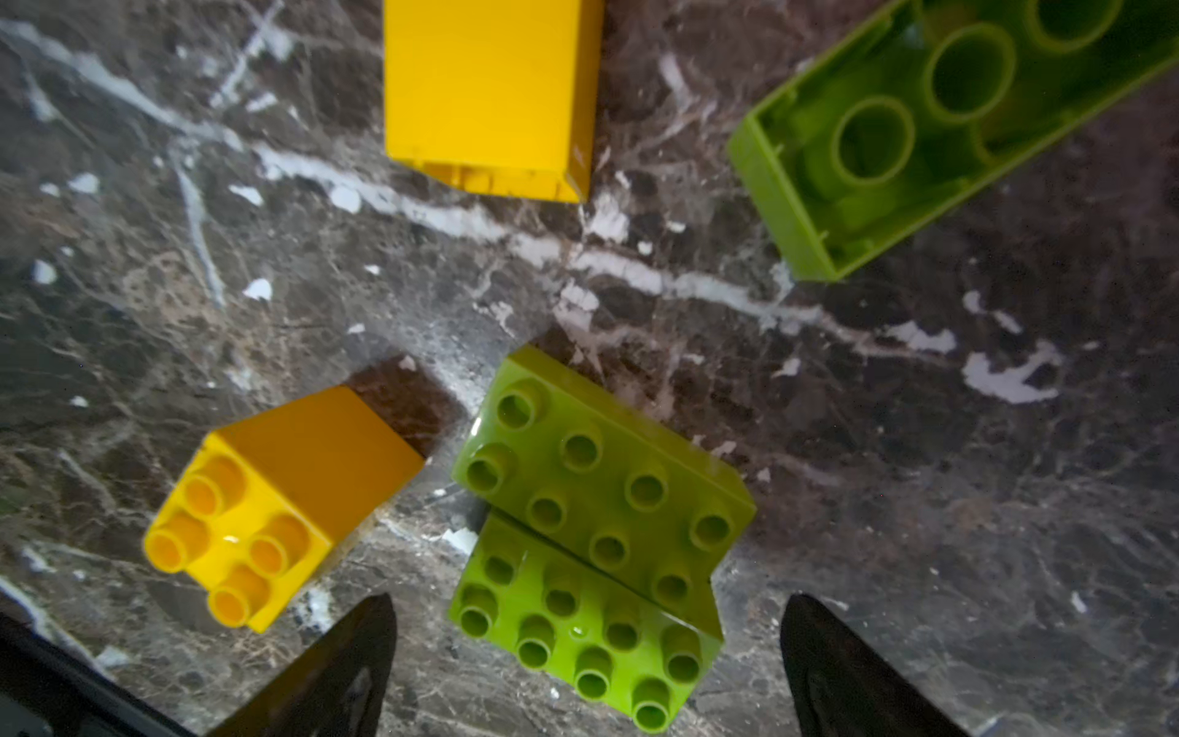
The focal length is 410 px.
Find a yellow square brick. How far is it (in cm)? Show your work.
Pixel: (269, 505)
Edges: (208, 435), (331, 553)
Apparent size = √((331 - 208)² + (553 - 435)²) = 170 px
Physical size ≈ 3.2 cm
Depth = focal length · physical size / apparent size = 410 · 3.2 / 170 = 7.7 cm
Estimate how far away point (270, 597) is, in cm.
8.7
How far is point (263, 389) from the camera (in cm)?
12.0
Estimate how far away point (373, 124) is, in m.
0.100
